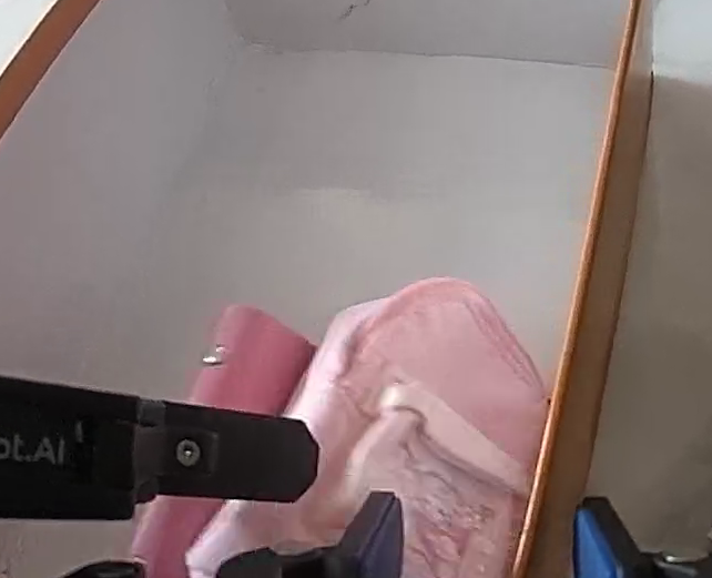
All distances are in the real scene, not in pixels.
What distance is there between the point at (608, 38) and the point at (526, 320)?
The distance is about 5.5 inches.
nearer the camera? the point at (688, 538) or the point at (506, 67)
The point at (688, 538), by the look of it.
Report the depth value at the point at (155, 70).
Somewhere near 14.1 inches.
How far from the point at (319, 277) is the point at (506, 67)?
Straight line: 5.3 inches.
